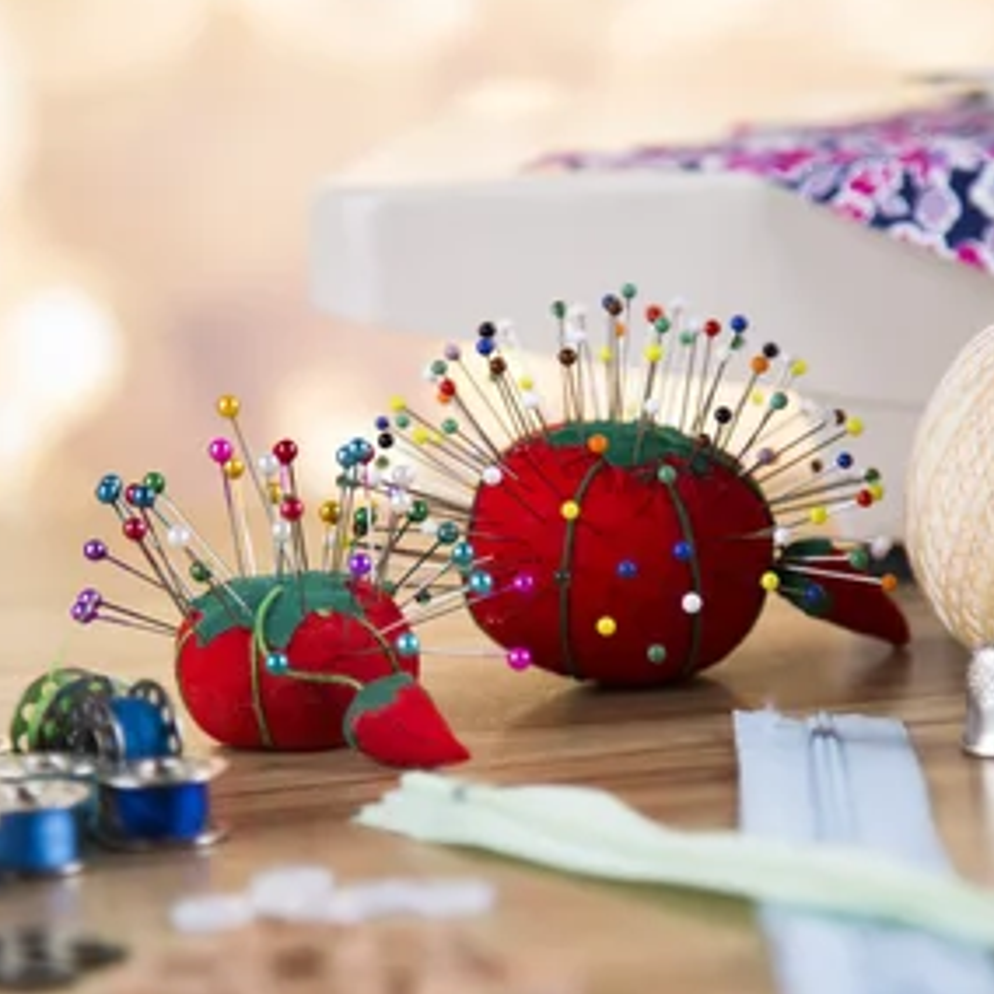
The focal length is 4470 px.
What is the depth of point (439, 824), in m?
0.77
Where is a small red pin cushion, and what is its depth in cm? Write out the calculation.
Position in the image: (281, 610)
Edges: (103, 477), (460, 761)
Apparent span = sqrt((460 - 103)^2 + (761 - 477)^2) = 456 px
True span: about 8.6 cm
Depth = focal length * true span / apparent span = 4470 * 8.6 / 456 = 84.3 cm
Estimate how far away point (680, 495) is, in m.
0.88
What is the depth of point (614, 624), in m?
0.88
